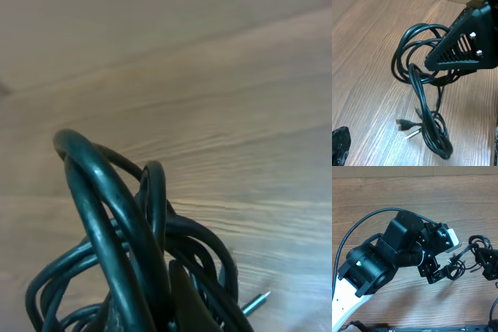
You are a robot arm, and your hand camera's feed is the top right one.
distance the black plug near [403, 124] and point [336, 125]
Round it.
roughly 8 in
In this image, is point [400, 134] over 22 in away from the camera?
no
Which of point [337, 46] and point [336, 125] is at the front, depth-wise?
point [336, 125]
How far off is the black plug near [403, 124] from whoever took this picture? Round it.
roughly 18 in
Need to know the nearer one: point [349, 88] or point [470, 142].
point [470, 142]
